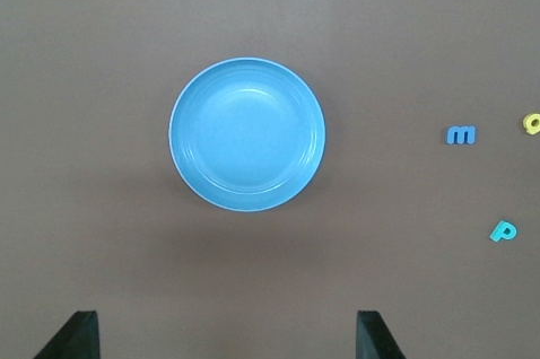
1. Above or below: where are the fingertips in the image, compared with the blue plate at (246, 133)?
below
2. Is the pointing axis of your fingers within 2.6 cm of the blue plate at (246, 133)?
no
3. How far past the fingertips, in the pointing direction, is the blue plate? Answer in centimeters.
41.1 cm
